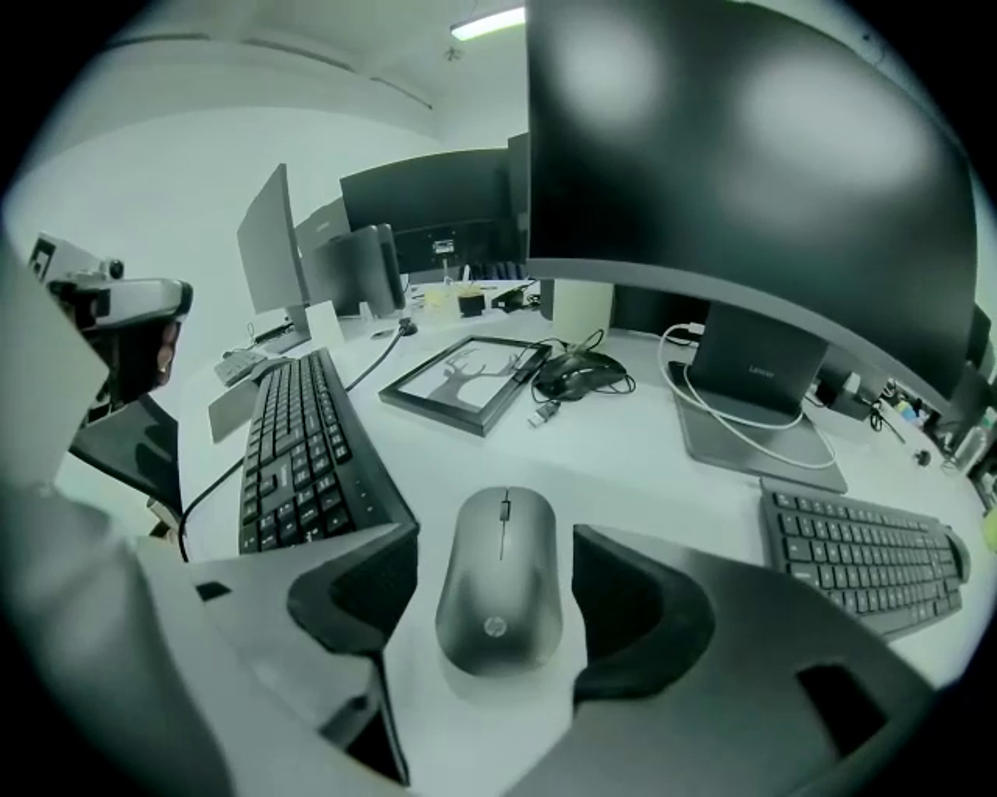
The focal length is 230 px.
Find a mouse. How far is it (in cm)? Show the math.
Pixel: (572, 374)
Edges: (569, 352), (587, 392)
Span in pixels = sqrt((587 - 569)^2 + (392 - 352)^2) = 44 px
Actual span: about 4.9 cm
Distance = focal length * actual span / span in pixels = 230 * 4.9 / 44 = 25.6 cm
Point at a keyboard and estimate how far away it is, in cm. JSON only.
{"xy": [317, 480], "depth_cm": 15.6}
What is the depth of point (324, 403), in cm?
23.2
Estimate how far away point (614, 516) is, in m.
0.142
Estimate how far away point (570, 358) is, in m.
0.256
